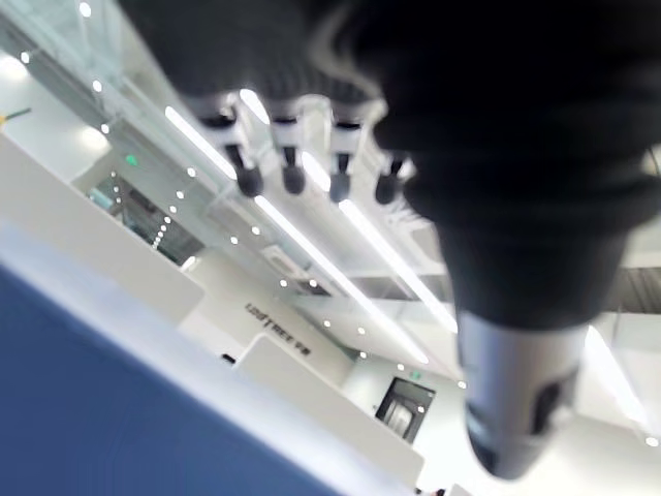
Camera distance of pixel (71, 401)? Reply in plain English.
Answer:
Pixel (71, 401) is at a depth of 0.062m.
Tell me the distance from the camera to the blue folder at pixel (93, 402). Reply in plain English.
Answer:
In this image, the depth of the blue folder at pixel (93, 402) is roughly 0.064m.
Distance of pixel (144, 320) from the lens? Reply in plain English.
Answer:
The range from the camera to pixel (144, 320) is 0.115m.
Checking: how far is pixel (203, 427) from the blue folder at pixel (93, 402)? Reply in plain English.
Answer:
As the crow flies, pixel (203, 427) to the blue folder at pixel (93, 402) is 0.024m.
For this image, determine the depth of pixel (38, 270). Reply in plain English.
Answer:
The distance from the camera to pixel (38, 270) is 0.070m.
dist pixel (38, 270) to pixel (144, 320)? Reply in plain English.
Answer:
The Euclidean distance from pixel (38, 270) to pixel (144, 320) measures 0.050m.
